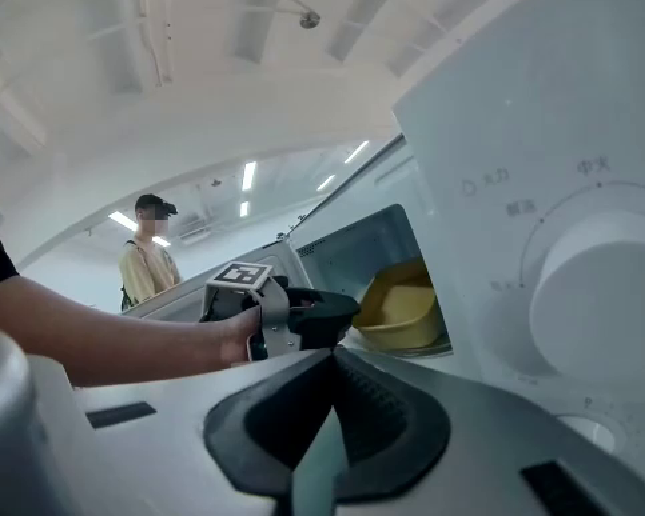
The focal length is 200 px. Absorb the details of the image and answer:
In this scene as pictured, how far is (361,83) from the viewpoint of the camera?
2.68m

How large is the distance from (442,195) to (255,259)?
337mm

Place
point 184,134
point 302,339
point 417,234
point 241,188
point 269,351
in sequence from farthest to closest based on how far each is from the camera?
point 241,188 → point 184,134 → point 302,339 → point 269,351 → point 417,234

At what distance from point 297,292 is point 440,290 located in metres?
0.17

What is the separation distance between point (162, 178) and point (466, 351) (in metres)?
2.44

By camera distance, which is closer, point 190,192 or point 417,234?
point 417,234

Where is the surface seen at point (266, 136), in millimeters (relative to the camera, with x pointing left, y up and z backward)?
(664, 1398, -2077)

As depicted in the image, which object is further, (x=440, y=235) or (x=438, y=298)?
(x=438, y=298)

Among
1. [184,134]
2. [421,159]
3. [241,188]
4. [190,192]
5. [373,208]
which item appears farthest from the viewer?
[241,188]

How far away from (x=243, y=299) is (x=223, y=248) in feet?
18.75

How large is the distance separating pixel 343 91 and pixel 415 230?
352.8 cm

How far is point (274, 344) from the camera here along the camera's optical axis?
0.603 feet

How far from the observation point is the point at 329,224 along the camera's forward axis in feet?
0.71

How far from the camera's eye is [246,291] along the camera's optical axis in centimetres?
21.1

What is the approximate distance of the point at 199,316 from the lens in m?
0.32

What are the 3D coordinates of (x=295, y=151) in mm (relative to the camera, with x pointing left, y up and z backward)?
(351, 1355, -2366)

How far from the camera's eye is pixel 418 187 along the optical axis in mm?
101

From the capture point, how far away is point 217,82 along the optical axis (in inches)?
72.57

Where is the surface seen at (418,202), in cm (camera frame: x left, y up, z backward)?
(-5.5, 3.2, -10.5)

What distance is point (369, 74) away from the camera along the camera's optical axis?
9.069ft

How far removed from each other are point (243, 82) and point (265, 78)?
0.30 meters

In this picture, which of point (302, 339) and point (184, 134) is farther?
point (184, 134)

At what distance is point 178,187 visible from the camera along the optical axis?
1889mm
